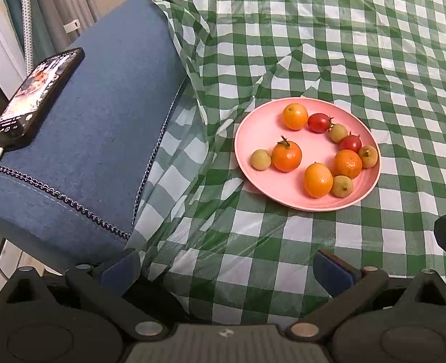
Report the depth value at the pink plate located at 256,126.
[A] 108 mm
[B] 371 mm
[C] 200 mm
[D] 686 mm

B

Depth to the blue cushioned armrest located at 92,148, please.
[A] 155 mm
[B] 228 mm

B

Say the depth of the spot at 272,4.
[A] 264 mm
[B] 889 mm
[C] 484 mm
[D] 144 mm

C

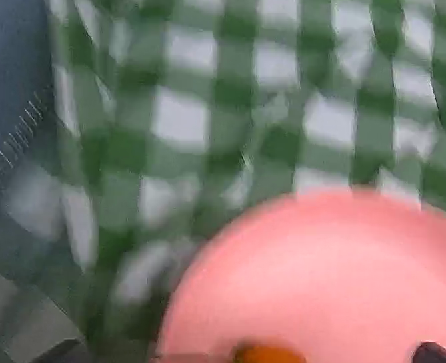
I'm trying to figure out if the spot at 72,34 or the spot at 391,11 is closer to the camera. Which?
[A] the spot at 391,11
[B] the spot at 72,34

B

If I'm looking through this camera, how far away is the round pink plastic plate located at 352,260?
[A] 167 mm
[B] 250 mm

B

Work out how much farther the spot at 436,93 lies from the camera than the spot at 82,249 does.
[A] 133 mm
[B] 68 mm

A

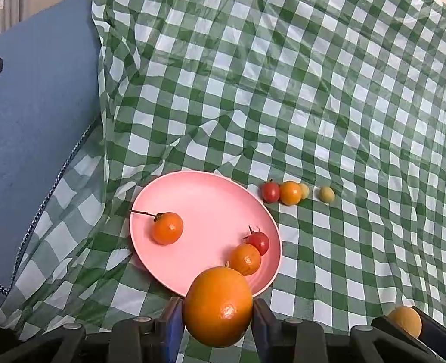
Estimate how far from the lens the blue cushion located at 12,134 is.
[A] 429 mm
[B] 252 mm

B

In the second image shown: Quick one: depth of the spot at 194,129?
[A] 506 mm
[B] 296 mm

B

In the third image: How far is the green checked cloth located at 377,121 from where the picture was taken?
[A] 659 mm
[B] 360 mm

A

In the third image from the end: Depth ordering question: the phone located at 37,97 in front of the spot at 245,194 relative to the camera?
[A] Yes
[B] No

A

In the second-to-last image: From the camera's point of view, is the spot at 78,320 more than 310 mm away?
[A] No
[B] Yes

A

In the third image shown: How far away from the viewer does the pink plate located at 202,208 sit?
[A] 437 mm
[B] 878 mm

A

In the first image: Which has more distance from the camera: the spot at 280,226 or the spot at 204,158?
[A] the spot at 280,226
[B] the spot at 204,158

B

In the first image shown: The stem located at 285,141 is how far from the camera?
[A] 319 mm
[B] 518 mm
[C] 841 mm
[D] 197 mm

A

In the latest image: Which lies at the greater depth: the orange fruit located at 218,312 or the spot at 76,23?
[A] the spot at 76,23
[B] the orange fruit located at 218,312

A

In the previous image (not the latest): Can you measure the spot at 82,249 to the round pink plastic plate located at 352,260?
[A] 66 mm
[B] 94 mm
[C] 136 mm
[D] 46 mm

C

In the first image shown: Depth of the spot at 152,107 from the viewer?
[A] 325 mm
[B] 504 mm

A

